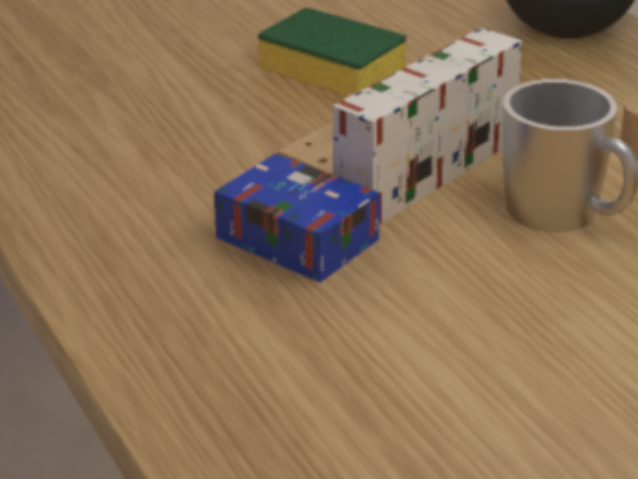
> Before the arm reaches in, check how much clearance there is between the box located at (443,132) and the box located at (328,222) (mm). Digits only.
9
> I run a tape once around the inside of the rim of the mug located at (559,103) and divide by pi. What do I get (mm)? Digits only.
71
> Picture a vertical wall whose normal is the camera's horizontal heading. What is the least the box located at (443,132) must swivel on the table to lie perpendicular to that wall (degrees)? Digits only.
42
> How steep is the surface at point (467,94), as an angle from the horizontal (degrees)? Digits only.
90
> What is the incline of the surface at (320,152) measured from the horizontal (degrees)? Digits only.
0
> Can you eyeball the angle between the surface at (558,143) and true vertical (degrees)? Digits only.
1
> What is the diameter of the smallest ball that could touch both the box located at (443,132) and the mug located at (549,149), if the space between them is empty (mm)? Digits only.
41
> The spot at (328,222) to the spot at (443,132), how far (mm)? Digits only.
145
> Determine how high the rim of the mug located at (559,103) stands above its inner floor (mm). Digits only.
81
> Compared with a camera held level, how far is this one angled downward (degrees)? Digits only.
33
